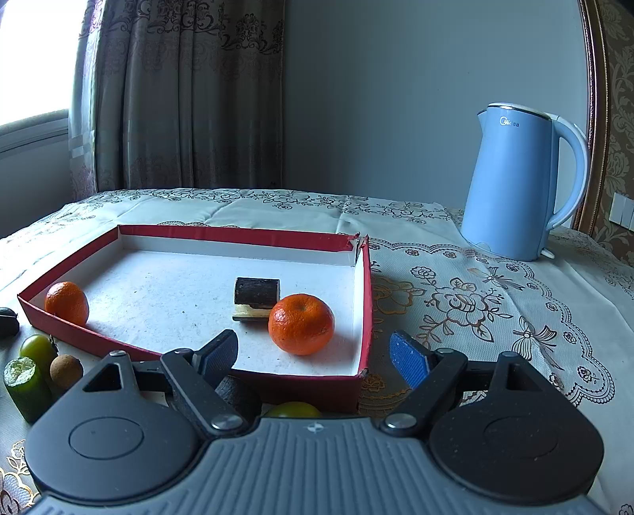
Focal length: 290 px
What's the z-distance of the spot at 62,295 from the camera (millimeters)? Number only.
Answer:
178
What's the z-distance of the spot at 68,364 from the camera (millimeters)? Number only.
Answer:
142
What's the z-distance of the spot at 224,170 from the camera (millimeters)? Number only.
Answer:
1113
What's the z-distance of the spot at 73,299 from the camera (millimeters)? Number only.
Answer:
186
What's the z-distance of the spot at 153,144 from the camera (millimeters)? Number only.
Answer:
796
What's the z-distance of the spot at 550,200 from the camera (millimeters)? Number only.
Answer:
337
